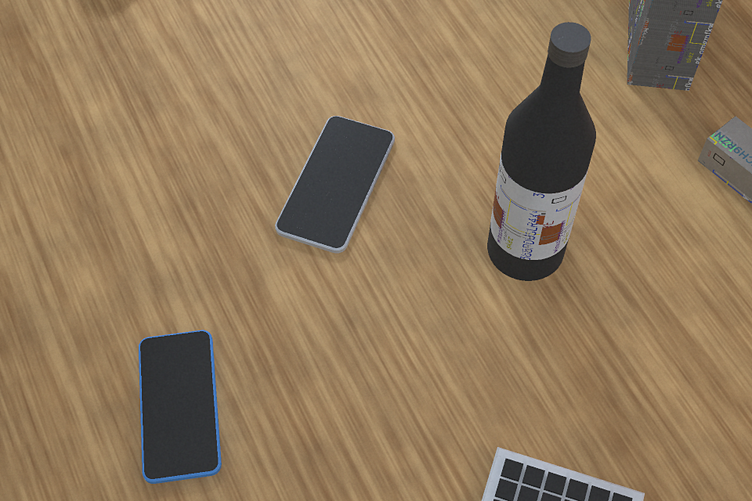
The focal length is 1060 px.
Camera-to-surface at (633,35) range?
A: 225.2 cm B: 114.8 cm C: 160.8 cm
B
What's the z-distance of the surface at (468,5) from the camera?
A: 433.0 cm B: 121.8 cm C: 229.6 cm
B
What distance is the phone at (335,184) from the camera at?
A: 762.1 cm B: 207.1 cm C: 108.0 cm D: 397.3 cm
C
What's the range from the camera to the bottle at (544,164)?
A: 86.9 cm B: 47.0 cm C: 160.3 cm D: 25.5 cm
A
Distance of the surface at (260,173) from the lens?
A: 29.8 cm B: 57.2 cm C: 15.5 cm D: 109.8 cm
D
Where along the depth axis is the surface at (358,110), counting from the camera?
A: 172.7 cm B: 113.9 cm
B
